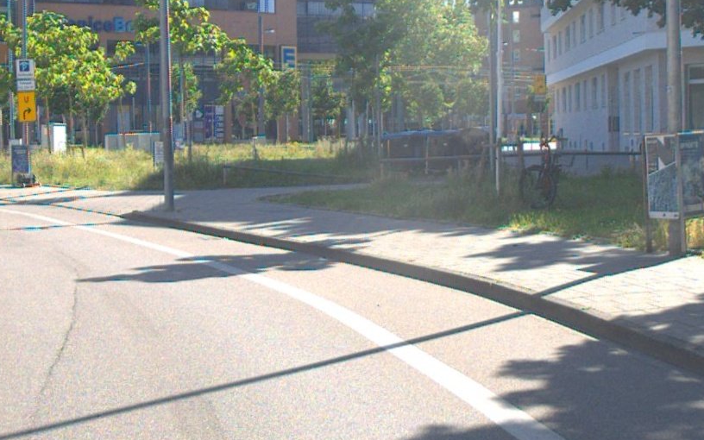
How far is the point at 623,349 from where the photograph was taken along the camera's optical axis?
10.2 metres

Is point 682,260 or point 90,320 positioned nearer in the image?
point 90,320

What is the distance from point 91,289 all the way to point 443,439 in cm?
768

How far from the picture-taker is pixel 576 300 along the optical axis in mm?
11935

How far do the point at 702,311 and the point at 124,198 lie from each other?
24.0 m

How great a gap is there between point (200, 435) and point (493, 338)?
3.85 metres

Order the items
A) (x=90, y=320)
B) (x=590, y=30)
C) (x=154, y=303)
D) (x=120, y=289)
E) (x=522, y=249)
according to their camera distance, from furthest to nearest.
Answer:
(x=590, y=30)
(x=522, y=249)
(x=120, y=289)
(x=154, y=303)
(x=90, y=320)

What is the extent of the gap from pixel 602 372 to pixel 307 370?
75.6 inches

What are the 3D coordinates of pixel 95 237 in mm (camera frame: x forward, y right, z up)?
(22200, -4122, -272)

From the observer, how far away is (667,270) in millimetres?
13566

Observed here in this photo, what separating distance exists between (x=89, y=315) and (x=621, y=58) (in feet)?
166

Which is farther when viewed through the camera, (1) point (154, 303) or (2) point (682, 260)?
(2) point (682, 260)

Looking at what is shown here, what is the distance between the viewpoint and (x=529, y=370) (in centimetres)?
938

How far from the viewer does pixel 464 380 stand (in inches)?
351

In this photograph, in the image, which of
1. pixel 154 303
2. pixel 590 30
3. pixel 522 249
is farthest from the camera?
pixel 590 30

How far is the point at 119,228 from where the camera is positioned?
2447 centimetres

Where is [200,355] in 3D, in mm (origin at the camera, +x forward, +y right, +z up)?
(9932, -1078, -916)

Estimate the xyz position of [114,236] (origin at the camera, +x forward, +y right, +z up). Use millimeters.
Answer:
(22174, -3814, -267)

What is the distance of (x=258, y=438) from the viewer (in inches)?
287

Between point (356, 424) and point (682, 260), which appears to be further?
point (682, 260)

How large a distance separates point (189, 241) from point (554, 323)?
425 inches

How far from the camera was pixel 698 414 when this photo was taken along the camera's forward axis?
7.99 metres

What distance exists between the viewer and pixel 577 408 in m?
8.10
